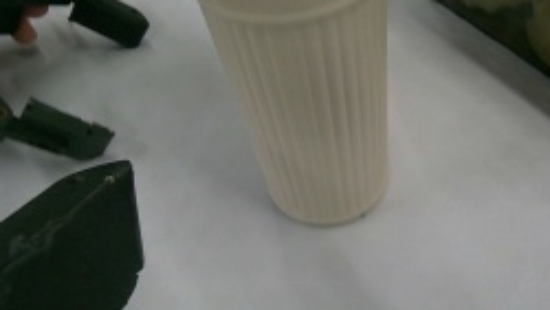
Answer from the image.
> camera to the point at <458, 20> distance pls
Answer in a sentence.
The depth is 265 millimetres.
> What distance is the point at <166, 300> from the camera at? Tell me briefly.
Maybe 204 millimetres.
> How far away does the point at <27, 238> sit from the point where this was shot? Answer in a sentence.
It's 65 millimetres away.
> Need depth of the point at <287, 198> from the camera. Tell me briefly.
202 millimetres, roughly.
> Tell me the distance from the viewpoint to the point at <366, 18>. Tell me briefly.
Estimated at 135 millimetres.
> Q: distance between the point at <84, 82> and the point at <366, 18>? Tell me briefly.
209 millimetres
